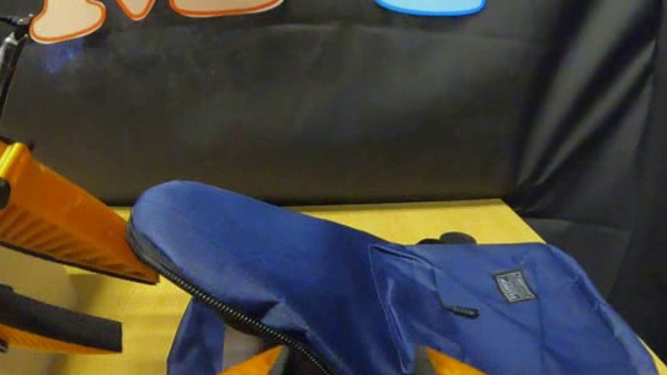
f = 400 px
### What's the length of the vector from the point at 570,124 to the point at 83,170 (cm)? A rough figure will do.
83

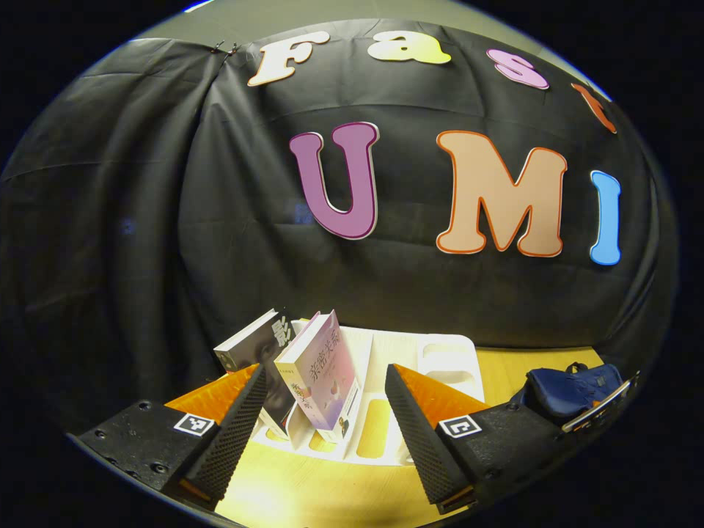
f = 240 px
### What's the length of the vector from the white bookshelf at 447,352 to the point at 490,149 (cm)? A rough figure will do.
46

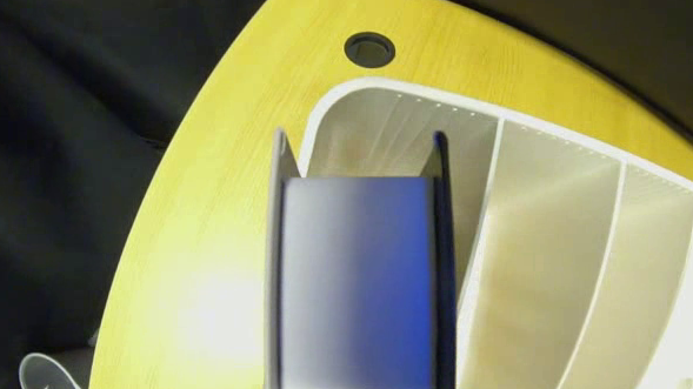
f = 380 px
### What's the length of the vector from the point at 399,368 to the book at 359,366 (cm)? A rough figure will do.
1

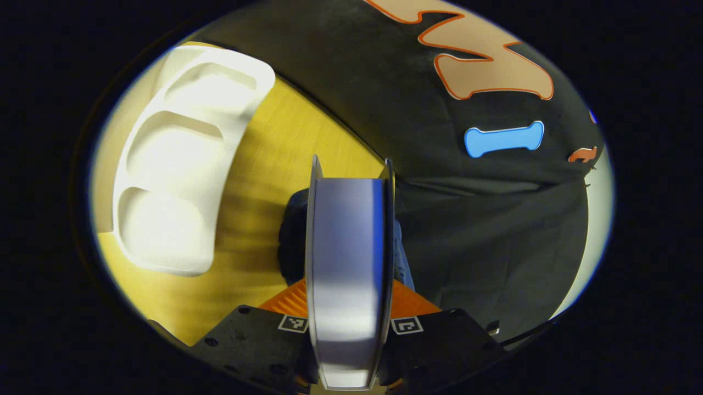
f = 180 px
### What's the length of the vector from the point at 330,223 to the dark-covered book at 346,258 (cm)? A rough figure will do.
2

